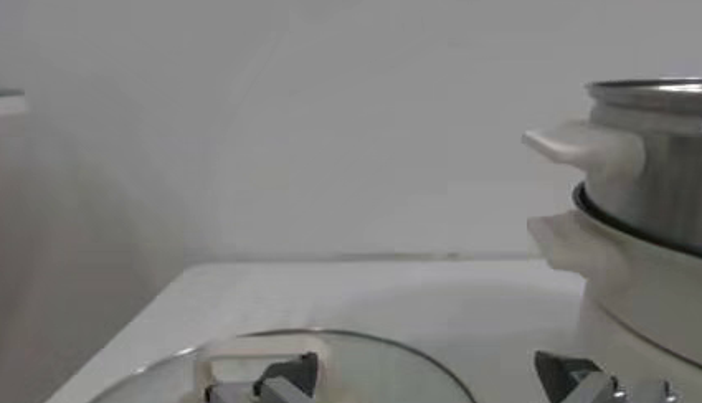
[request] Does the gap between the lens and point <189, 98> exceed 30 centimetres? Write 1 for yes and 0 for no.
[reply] 1
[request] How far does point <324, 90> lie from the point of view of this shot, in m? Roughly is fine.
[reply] 0.64
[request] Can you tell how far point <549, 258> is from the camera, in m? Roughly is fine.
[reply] 0.29
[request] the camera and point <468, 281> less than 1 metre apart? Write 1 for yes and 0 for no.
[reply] 1
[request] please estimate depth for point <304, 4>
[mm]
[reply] 615
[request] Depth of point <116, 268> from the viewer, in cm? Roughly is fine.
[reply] 72
